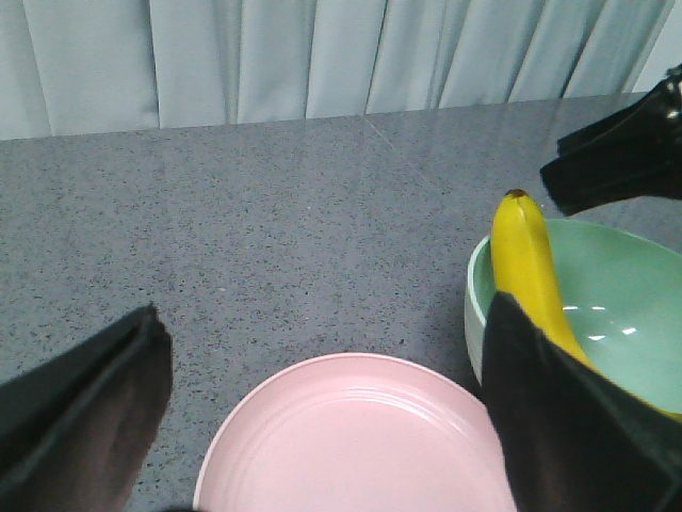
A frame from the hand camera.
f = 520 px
Of the plate near (351, 437) and the point at (214, 296), the one with the larger depth is the point at (214, 296).
Going straight from the point at (208, 157) to the plate near (351, 437) covers 37.6 centimetres.
Measured point to point, the point at (104, 344) and the point at (550, 175) are 27.3 centimetres apart.
The depth of the point at (104, 344) is 8.6 centimetres.
